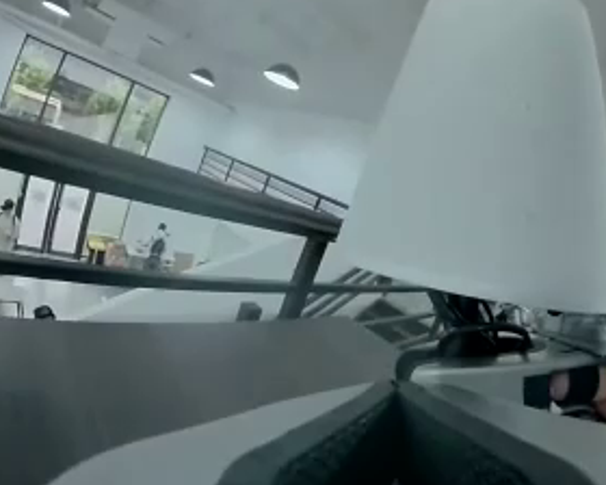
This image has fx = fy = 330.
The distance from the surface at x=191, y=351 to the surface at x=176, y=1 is two hundred sixty-nine inches.
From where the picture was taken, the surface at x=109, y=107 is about two hundred sixty-seven inches away.
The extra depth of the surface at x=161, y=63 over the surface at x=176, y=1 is fifty-four inches.
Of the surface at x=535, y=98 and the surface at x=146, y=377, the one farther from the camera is the surface at x=146, y=377.
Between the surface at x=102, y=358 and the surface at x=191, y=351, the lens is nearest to the surface at x=102, y=358.
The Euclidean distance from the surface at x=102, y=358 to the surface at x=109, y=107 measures three hundred nineteen inches.
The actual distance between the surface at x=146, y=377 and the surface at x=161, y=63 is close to three hundred eight inches.
